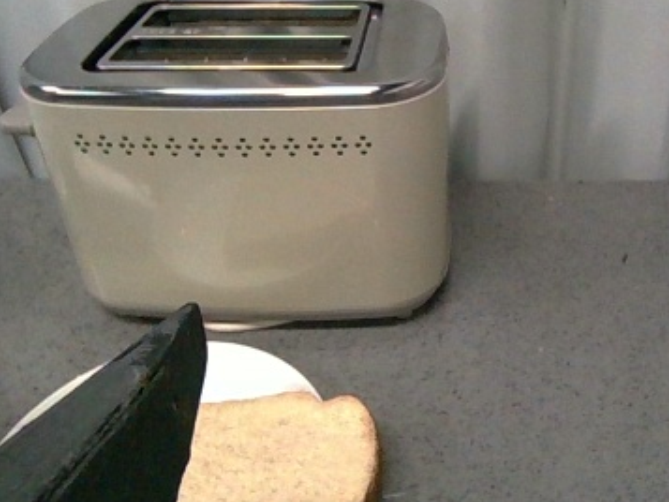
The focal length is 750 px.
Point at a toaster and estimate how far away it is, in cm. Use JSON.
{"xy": [244, 147], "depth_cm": 42.1}
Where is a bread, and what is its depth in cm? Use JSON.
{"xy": [282, 474], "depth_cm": 37.6}
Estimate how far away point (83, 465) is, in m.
0.07
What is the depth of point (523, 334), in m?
0.50
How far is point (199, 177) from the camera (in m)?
0.43
